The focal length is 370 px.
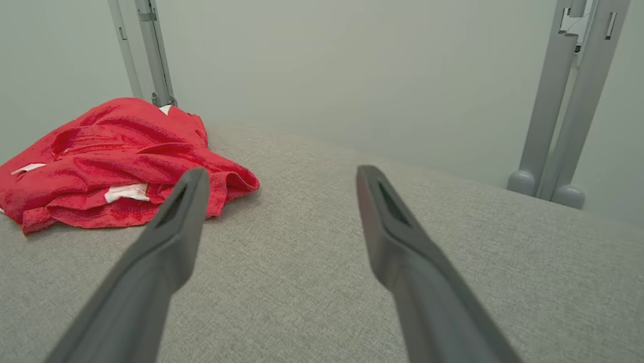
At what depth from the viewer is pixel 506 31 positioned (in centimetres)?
60.0

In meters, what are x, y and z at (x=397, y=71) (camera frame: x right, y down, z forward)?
(0.144, -0.211, 0.720)

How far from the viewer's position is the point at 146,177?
0.35 m

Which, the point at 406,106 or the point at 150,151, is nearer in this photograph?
the point at 150,151

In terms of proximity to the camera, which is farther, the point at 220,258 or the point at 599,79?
the point at 599,79

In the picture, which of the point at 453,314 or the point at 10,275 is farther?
the point at 10,275

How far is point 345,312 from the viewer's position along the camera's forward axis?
0.26 meters

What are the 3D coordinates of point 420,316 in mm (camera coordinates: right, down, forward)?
(18, 25, 74)

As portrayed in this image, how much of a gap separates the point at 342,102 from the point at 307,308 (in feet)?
2.02

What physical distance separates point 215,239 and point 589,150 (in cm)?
58.4

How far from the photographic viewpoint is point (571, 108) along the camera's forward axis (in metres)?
0.60

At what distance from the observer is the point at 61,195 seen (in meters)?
0.34

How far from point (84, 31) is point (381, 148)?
816mm

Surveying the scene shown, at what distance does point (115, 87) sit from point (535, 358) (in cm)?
110.1

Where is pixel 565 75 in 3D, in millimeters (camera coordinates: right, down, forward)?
(362, -160, 588)

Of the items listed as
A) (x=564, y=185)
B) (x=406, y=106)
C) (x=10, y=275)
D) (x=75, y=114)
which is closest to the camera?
(x=10, y=275)

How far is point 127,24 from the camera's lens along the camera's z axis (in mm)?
952

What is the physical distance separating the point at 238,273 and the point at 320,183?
0.15 metres

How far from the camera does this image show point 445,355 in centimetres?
6.7

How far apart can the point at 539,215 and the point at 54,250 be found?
0.45 meters

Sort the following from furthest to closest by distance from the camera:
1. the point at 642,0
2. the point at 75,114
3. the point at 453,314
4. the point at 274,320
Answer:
the point at 75,114
the point at 642,0
the point at 274,320
the point at 453,314

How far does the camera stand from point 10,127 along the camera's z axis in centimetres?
79.4

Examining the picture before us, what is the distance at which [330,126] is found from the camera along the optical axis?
0.86 meters
